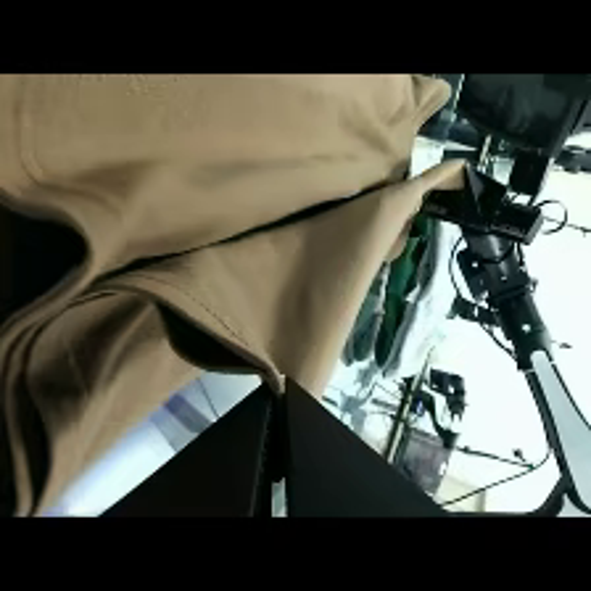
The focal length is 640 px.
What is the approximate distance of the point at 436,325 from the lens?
1122 mm

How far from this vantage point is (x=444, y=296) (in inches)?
41.85

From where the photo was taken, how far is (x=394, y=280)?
987 millimetres

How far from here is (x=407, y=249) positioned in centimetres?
93.8

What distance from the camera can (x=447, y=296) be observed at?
1073 mm

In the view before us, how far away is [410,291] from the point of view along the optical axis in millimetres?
992

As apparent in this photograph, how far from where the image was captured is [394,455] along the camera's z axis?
144.63 inches

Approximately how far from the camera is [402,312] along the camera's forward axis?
3.373 feet

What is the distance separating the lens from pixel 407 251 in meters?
0.94
